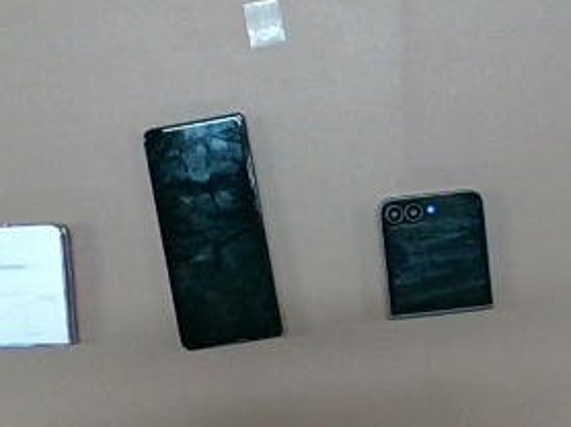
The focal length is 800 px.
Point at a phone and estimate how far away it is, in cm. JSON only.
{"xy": [202, 169], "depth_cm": 54.3}
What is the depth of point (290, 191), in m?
0.554
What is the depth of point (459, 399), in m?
0.565
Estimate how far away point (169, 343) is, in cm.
56.7
